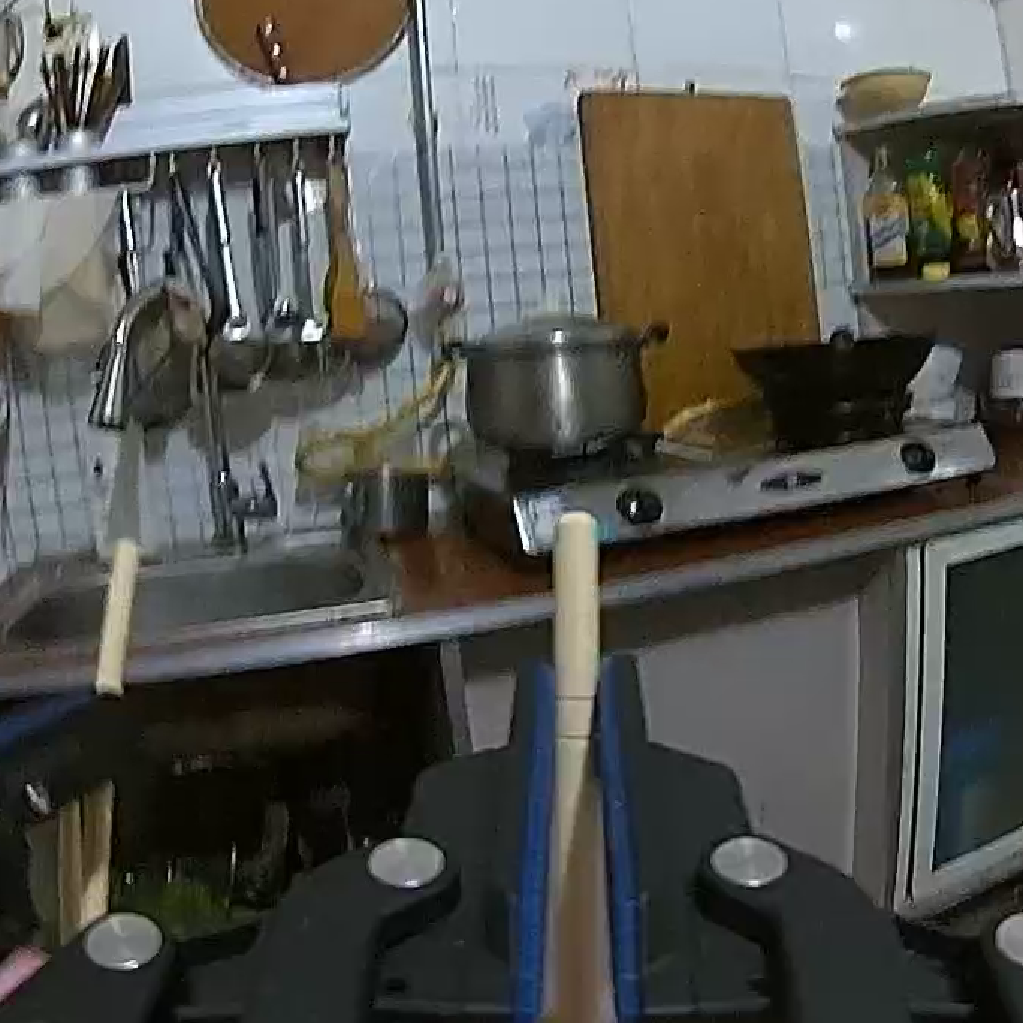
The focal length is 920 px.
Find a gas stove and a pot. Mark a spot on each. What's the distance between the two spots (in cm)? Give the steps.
Gas stove: pixel (645, 491), depth ≈ 106.7 cm
Pot: pixel (554, 383), depth ≈ 116.7 cm
Gap across the image ≈ 17.0 cm
Depth gap = 116.7 − 106.7 = 10.0 cm
Straight-line distance = √(gap across the image² + depth gap²) = √(17.0² + 10.0²) = 19.7 cm
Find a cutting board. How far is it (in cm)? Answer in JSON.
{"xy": [696, 193], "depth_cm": 158.4}
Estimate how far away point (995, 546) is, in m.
1.161
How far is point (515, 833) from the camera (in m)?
0.087
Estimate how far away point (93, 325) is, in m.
1.216
